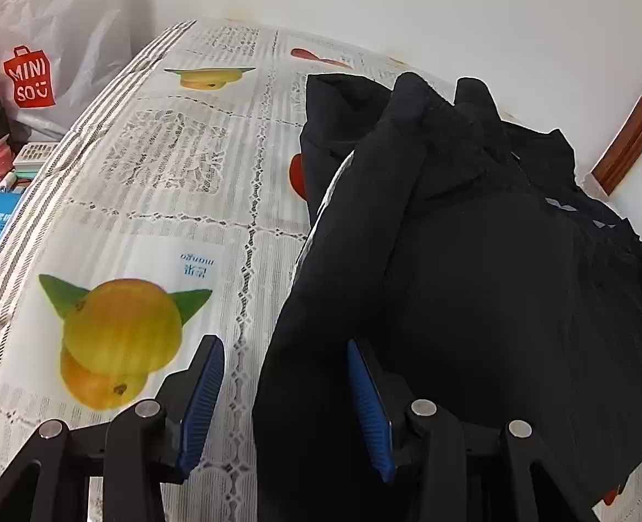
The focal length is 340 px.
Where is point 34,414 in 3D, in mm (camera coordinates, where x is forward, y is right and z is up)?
(86, -111, -62)

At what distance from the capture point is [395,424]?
74mm

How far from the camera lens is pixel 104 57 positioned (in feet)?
1.054

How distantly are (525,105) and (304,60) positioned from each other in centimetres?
45.5

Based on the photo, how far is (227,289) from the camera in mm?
153

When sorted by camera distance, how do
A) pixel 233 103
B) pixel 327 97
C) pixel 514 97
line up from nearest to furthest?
pixel 327 97
pixel 233 103
pixel 514 97

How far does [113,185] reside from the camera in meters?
0.166

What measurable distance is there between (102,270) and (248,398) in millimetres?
91

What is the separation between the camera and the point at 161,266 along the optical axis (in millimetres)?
147

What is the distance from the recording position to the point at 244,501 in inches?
3.97

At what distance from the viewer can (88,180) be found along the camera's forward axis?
0.162m

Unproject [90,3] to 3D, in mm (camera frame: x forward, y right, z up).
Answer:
(250, -275, 325)

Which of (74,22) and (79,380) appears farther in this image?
(74,22)

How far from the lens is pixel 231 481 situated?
104 mm

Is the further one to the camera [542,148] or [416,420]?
[542,148]

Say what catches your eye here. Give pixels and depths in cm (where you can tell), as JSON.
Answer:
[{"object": "black jacket", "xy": [471, 294]}, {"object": "worktop", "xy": [159, 163], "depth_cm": 18.9}]

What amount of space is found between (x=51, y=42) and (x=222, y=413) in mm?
454

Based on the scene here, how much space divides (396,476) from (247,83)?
31.0 cm
